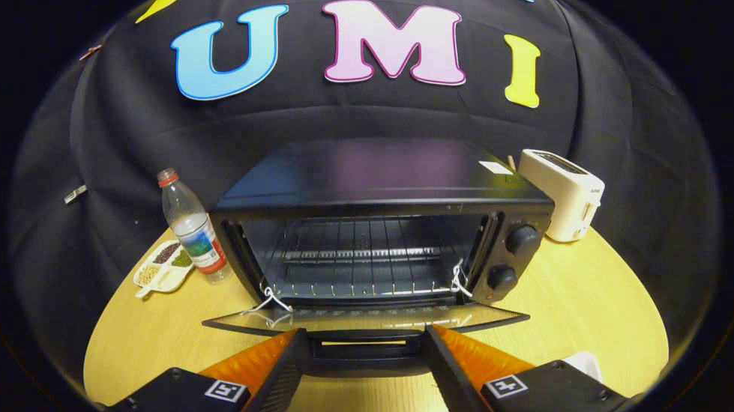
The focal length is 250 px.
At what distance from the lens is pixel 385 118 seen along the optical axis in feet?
1.876

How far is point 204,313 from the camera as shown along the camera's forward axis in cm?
28.0

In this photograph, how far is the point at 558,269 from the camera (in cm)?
32.1

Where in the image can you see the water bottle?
(195, 230)

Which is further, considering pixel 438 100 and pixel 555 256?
pixel 438 100

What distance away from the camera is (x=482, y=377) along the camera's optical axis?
0.222 ft

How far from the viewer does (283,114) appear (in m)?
0.534

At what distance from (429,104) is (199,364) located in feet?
2.453

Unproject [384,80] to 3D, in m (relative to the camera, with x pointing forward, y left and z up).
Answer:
(0.522, -0.040, 0.350)

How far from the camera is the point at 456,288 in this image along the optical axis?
0.265 m

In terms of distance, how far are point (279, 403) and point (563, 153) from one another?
3.442 ft

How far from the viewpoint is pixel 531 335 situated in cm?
22.1

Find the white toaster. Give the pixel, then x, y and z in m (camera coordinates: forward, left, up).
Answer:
[567, 195], at (0.360, -0.388, 0.038)

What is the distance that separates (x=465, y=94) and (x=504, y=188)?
494 mm

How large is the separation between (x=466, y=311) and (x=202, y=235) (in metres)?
0.378

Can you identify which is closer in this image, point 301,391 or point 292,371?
point 292,371

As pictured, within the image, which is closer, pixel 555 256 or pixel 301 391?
pixel 301 391

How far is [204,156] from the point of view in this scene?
54.8 cm

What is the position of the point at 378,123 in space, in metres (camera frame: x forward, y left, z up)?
(0.577, -0.027, 0.233)

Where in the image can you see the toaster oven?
(383, 230)
